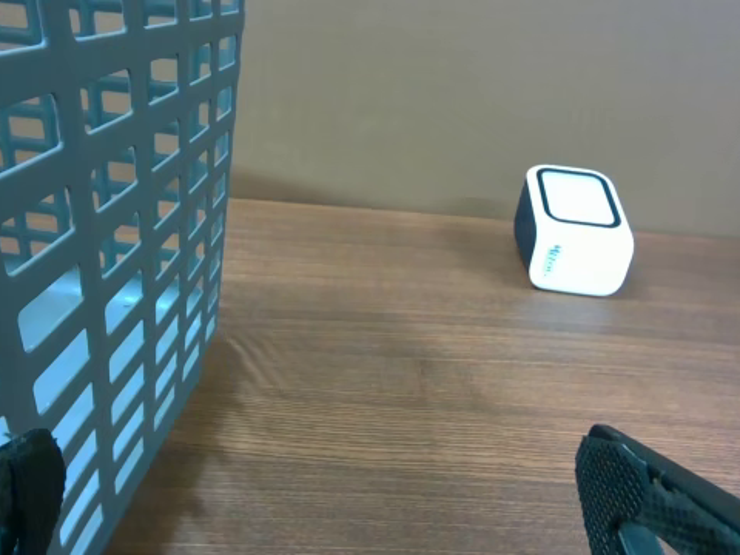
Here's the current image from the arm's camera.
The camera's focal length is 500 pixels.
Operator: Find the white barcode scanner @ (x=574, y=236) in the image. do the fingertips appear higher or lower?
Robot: lower
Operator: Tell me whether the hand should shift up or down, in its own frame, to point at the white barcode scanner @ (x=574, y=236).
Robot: down
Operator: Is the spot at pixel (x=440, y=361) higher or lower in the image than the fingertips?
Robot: higher
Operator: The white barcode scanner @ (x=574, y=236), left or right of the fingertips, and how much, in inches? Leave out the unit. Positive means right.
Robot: 9.1
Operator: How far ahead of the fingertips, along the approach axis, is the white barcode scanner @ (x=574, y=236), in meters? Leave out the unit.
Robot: 0.358
